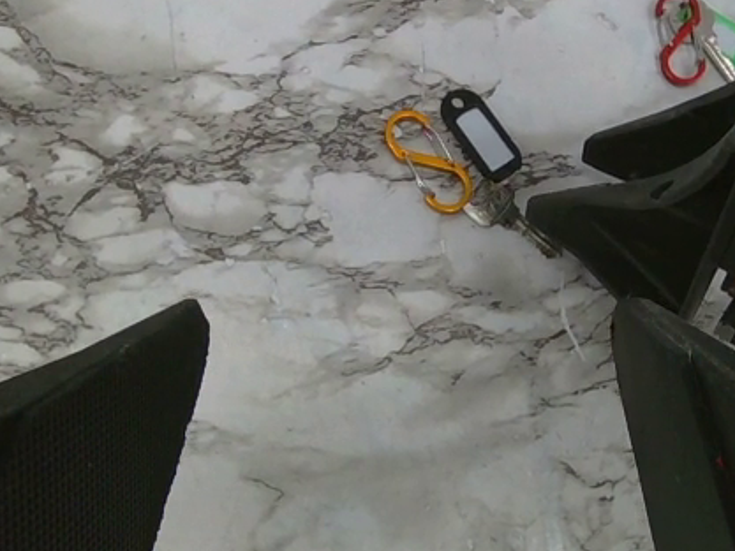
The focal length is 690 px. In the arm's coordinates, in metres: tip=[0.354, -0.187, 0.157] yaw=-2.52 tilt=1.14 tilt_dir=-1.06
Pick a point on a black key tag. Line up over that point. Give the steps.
Black key tag: pixel (485, 141)
Where the gripper would land: (339, 359)
Offset right in the picture ≈ 0.062 m
Offset up in the picture ≈ 0.099 m
Picture right, in the arm's axes = (cos(yaw), sin(yaw)) = (cos(-2.52), sin(-2.52)) = (-0.813, -0.582)
Picture up, in the arm's axes = (-sin(yaw), cos(yaw)) = (0.582, -0.813)
Move = offset right × picture right + offset up × picture up = 0.062 × (-0.813, -0.582) + 0.099 × (0.582, -0.813) = (0.007, -0.117) m
Goal = tip + move = (0.354, -0.187) + (0.007, -0.117) = (0.361, -0.304) m
Distance to move = √(0.007² + (-0.117)²) = 0.117 m
Lined up already (within 0.02 m)? 0.117 ≥ 0.02, so no
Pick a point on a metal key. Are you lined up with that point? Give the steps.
Metal key: pixel (494, 206)
Where the gripper would land: (339, 359)
Offset right in the picture ≈ 0.067 m
Offset up in the picture ≈ 0.069 m
Picture right, in the arm's axes = (cos(yaw), sin(yaw)) = (cos(-2.52), sin(-2.52)) = (-0.813, -0.582)
Picture up, in the arm's axes = (-sin(yaw), cos(yaw)) = (0.582, -0.813)
Move = offset right × picture right + offset up × picture up = 0.067 × (-0.813, -0.582) + 0.069 × (0.582, -0.813) = (-0.014, -0.095) m
Goal = tip + move = (0.354, -0.187) + (-0.014, -0.095) = (0.340, -0.282) m
Distance to move = √((-0.014)² + (-0.095)²) = 0.096 m
Lined up (within 0.02 m)? 0.096 ≥ 0.02, so no
